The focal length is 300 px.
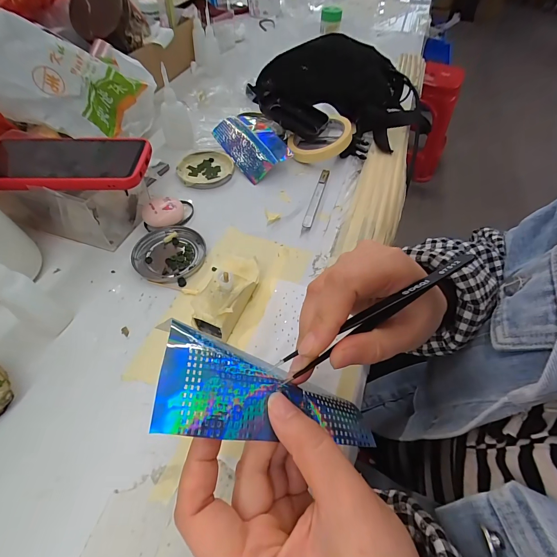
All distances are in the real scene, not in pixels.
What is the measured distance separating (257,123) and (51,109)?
0.270 m

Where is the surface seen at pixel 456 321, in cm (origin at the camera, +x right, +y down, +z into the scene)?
(13.8, 3.3, 23.5)

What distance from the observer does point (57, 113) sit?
1.268 feet

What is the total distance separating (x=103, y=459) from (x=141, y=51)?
2.175 feet

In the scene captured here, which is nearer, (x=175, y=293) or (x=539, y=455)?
(x=539, y=455)

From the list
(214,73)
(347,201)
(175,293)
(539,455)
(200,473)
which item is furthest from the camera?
(214,73)

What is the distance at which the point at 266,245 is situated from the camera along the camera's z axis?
14.18 inches

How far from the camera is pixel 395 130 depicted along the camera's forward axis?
511mm

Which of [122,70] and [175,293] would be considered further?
[122,70]

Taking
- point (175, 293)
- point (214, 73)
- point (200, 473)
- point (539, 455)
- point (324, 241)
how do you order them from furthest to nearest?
point (214, 73), point (324, 241), point (175, 293), point (539, 455), point (200, 473)

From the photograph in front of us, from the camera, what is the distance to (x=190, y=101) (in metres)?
0.590

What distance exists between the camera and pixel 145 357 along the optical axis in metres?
0.276

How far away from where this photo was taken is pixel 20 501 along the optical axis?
21.3 cm

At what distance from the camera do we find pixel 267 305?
0.312m

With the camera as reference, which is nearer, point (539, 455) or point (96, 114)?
point (539, 455)

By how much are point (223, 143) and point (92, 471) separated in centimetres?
42.8

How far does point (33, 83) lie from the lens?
1.183 feet

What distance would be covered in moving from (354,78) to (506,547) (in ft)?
1.933

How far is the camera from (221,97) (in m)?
0.566

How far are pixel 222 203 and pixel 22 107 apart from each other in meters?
0.263

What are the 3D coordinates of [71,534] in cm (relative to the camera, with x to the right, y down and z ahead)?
(-13.8, 17.1, 20.3)

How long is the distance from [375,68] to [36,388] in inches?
24.71

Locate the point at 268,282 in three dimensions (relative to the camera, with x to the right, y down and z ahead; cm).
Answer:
(-1.0, 0.4, 32.9)
